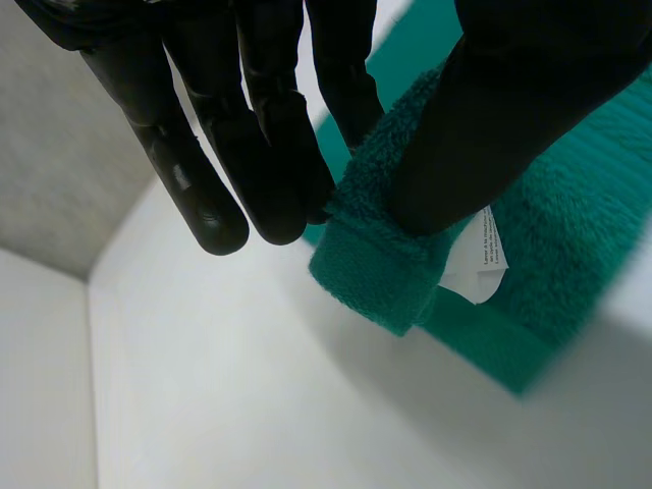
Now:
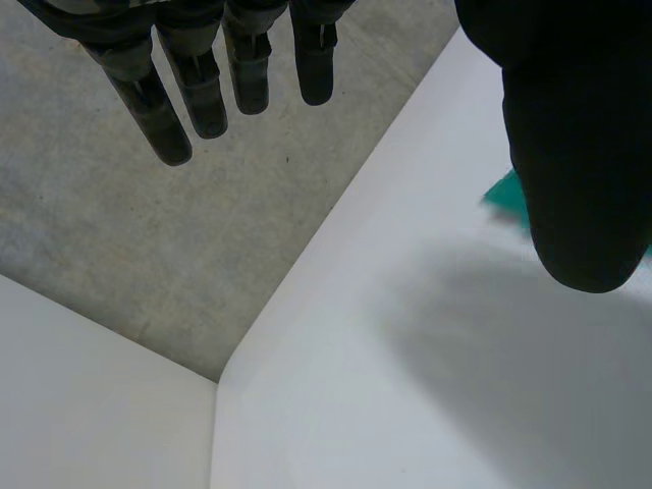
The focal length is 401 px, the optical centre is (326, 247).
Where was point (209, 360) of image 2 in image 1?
[76, 259]
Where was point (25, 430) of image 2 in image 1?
out of view
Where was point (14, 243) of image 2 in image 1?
out of view
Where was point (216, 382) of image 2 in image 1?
[86, 281]
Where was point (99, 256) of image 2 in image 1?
out of view
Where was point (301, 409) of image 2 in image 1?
[178, 280]
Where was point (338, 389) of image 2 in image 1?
[211, 257]
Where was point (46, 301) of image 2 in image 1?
out of view
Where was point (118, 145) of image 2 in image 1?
out of view
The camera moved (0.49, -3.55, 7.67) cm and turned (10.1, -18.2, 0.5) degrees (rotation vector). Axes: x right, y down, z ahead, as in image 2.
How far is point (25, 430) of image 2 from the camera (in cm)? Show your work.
Match in image 1: out of view, so can't triangulate
Estimated depth ≈ 36.1 cm
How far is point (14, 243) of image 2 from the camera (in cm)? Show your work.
Match in image 1: out of view, so can't triangulate
Estimated depth ≈ 54.9 cm
